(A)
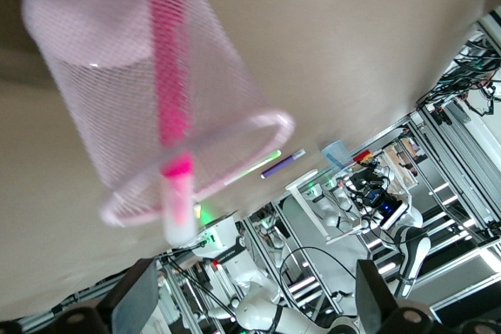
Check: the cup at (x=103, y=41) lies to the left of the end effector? Yes.
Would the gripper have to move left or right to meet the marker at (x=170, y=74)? Left.
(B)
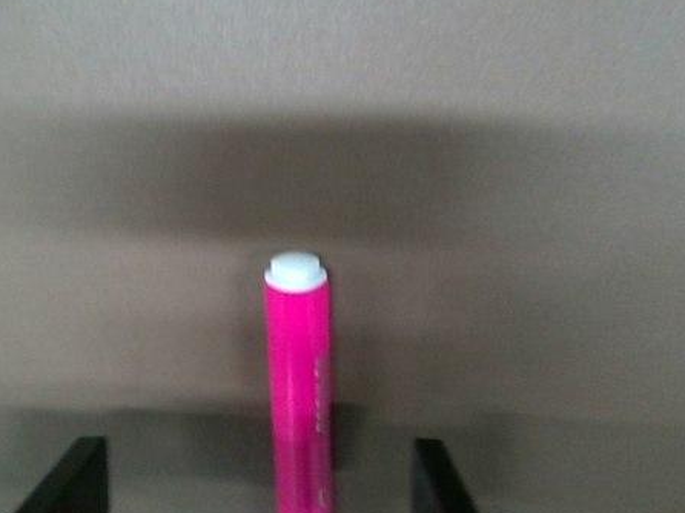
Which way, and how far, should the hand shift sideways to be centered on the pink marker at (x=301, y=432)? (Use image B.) 11 mm right.
